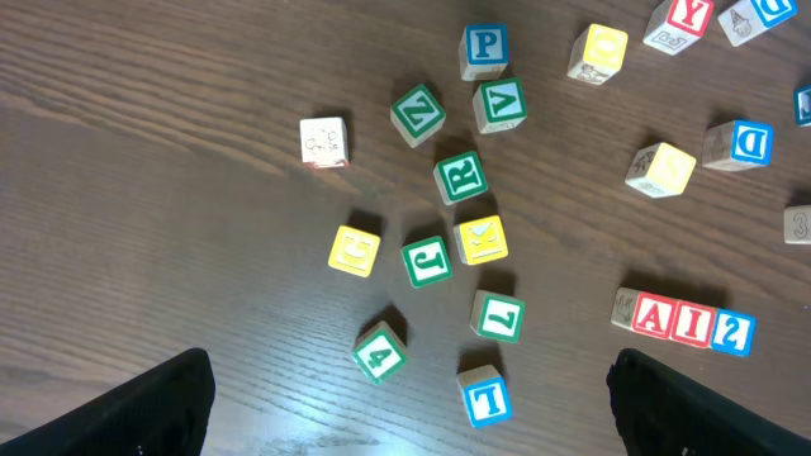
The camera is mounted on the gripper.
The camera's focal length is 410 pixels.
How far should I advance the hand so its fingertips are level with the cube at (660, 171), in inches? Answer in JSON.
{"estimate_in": 8.5}

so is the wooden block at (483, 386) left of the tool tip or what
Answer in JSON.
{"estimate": false}

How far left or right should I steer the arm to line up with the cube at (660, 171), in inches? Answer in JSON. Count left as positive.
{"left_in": -7.3}

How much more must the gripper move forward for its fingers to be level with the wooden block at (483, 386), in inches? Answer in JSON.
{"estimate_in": 5.5}

